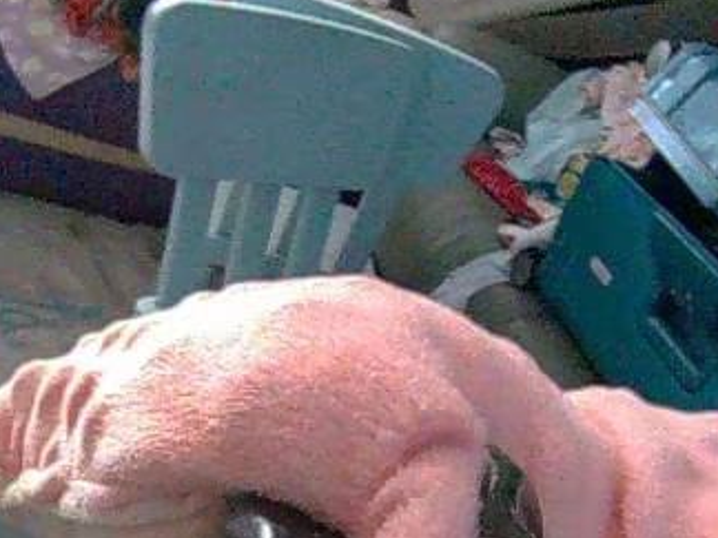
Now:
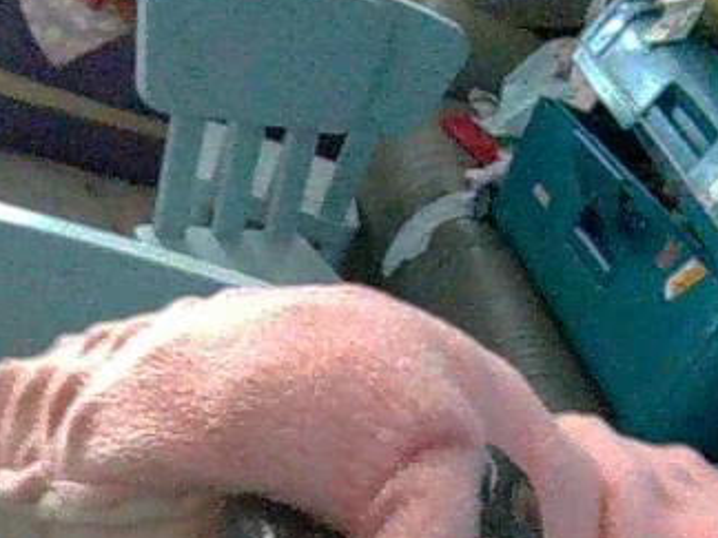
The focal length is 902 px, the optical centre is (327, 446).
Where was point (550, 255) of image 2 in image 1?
[616, 344]
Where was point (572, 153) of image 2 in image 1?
[645, 231]
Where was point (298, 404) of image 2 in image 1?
moved
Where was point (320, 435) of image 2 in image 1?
moved
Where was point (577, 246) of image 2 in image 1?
[652, 338]
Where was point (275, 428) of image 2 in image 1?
moved
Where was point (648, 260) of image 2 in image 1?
out of view
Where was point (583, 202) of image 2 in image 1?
[658, 288]
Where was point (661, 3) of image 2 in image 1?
out of view
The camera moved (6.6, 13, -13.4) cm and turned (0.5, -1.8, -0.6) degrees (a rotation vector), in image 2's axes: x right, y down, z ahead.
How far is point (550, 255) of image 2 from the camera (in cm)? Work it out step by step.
Same point in image 1: (616, 344)
Lens distortion: small
Without the rotation = (616, 344) rotated by (-0.5, 1.8, 0.6) degrees = (648, 354)
Parallax in y = 354 - 255 = 99 px
Pixels from centre = 354 - 446 = -92 px
Depth = (focal length * move down - pixels from centre * move ahead) / parallax = (902 * 13 - (-92) * (-13.4)) / 99 = (11726 - 1232.8) / 99 = 10493.2 / 99 = 106.0 cm
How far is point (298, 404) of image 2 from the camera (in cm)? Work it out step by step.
Same point in image 1: it moved, so can't triangulate
Estimated depth ≈ 8.2 cm
